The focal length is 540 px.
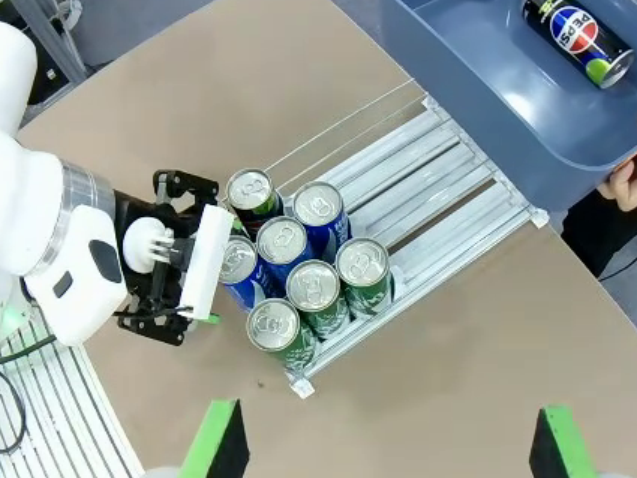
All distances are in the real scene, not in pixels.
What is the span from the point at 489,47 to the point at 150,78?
56.7cm

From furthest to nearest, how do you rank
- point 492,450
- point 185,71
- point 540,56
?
point 185,71 > point 492,450 > point 540,56

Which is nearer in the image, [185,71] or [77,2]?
[185,71]

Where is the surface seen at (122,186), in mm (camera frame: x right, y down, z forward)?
(-296, -80, 774)

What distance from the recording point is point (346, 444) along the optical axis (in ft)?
1.908

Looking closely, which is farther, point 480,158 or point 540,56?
point 480,158

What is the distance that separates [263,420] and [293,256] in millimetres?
214

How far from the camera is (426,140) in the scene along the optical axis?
28.08 inches

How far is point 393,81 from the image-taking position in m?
0.768

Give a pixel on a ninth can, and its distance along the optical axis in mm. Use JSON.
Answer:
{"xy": [576, 33], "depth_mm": 467}

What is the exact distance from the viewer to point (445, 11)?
1.782ft

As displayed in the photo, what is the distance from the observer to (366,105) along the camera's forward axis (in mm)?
758

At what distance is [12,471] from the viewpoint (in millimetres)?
760

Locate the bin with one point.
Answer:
[501, 119]

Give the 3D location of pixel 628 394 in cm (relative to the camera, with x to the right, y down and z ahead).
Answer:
(36.5, 18.4, 54.6)

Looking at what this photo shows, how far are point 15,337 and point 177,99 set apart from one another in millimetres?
504

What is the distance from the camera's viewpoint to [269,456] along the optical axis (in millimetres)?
590

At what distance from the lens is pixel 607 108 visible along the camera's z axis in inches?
18.91

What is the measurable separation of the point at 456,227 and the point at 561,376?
0.739ft
